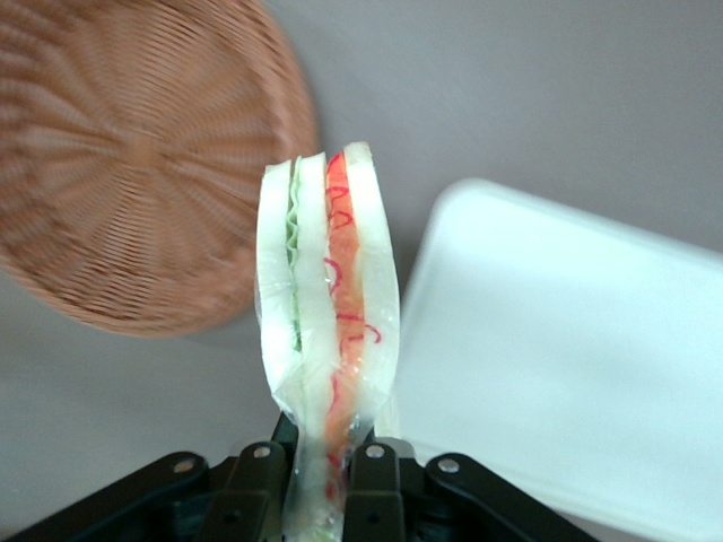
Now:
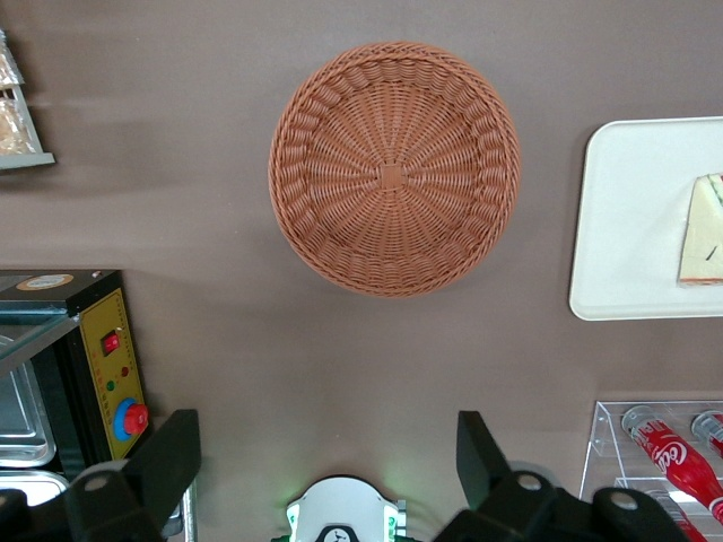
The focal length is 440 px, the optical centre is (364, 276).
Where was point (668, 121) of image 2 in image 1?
[559, 207]
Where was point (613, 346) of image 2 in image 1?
hidden
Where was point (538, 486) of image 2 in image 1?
on the gripper
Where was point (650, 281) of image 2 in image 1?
[484, 424]
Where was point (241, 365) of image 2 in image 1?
out of view
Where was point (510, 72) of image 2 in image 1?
[351, 56]
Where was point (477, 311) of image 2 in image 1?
[237, 385]
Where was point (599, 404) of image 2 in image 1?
out of view
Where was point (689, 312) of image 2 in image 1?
[527, 483]
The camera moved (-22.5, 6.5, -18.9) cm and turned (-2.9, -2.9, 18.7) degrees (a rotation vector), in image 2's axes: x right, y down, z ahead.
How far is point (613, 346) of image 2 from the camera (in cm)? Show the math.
Match in image 1: hidden, so can't triangulate
Estimated depth ≈ 63.4 cm
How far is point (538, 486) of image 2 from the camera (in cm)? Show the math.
Match in image 1: it moves with the camera, so can't triangulate
Estimated depth ≈ 10.1 cm
